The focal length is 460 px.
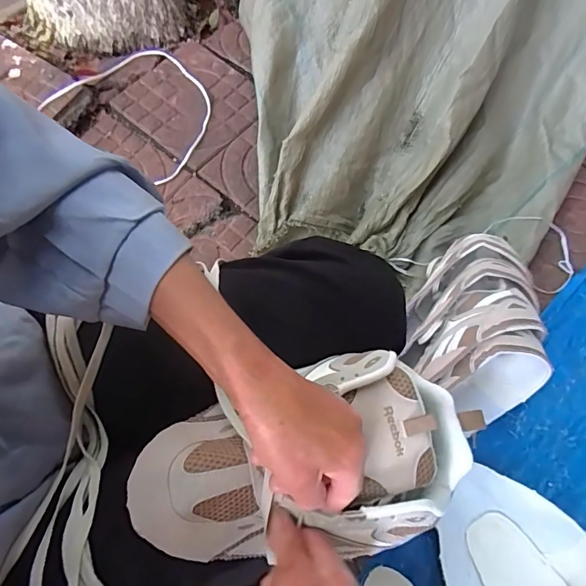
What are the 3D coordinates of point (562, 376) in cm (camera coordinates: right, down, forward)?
(42.4, 13.2, 71.8)

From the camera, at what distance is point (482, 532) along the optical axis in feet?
1.988

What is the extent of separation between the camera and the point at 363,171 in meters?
0.813

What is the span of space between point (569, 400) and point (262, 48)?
0.761 meters

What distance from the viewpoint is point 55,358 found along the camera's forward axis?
373 millimetres

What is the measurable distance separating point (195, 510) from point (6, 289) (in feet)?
0.625

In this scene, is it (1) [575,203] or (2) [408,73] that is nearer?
(2) [408,73]

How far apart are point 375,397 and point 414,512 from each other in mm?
78

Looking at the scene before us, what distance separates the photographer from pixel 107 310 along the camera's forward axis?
29.5 cm

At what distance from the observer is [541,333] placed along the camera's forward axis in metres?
0.621

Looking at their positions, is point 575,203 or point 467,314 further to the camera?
point 575,203

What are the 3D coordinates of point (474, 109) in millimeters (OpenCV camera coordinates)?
(305, -308, 765)

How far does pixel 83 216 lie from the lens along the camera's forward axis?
26.4 cm

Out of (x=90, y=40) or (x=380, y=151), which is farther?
(x=90, y=40)

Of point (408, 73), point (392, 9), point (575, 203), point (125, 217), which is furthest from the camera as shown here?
point (575, 203)

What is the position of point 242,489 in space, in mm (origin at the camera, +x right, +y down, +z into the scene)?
(-34, 133, 310)

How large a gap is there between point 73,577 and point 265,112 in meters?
0.709

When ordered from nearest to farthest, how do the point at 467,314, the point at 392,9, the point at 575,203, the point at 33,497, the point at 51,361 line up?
the point at 33,497 < the point at 51,361 < the point at 467,314 < the point at 392,9 < the point at 575,203

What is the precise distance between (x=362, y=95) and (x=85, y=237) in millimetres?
648

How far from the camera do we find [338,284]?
375 mm

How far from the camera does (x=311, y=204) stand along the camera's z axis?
77.7 cm

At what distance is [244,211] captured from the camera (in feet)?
2.911

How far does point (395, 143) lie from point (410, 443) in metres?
0.619
